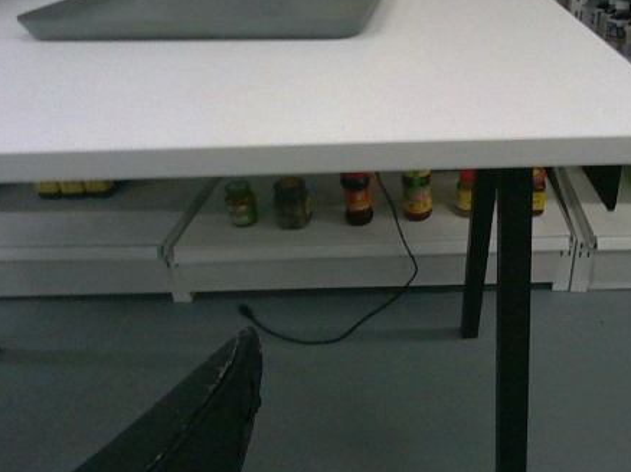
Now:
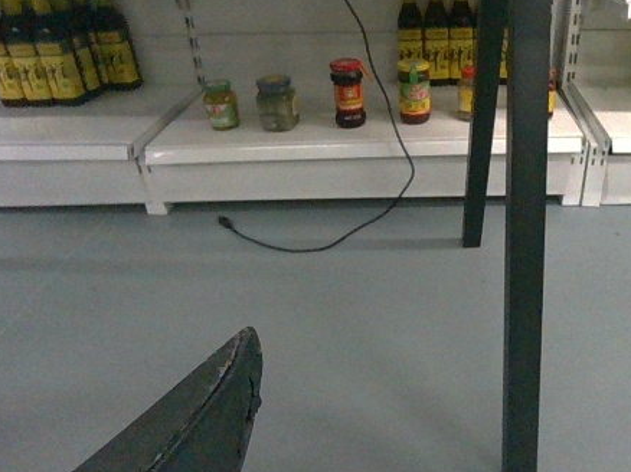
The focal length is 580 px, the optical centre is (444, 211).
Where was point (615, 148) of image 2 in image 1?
[600, 245]
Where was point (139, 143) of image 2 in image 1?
[167, 243]
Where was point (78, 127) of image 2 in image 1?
[111, 224]
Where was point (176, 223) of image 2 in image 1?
[201, 313]
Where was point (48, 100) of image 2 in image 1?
[81, 192]
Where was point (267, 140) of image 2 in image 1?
[283, 238]
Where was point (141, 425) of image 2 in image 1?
on the gripper
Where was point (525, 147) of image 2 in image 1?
[511, 334]
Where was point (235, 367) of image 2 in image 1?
on the gripper
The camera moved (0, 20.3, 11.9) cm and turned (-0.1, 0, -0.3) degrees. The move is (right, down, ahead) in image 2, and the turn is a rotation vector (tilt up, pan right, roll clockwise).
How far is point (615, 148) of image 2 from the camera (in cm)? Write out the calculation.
Same point in image 1: (600, 245)
Lens distortion: small
Without the rotation = (600, 245) rotated by (0.1, 0, 0.3) degrees = (600, 245)
Disparity in y = 245 - 148 = 97 px
Pixels from centre = 245 - 211 = 34 px
Depth = (focal length * move down - pixels from centre * move ahead) / disparity = (580 * 20.3 - 34 * 11.9) / 97 = (11774 - 404.6) / 97 = 11369.4 / 97 = 117.2 cm
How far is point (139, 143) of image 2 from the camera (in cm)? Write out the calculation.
Same point in image 1: (167, 243)
Lens distortion: small
Without the rotation = (167, 243) rotated by (0.1, 0, 0.3) degrees = (167, 241)
Disparity in y = 241 - 143 = 98 px
Pixels from centre = 241 - 211 = 30 px
Depth = (focal length * move down - pixels from centre * move ahead) / disparity = (580 * 20.3 - 30 * 11.9) / 98 = (11774 - 357) / 98 = 11417 / 98 = 116.5 cm
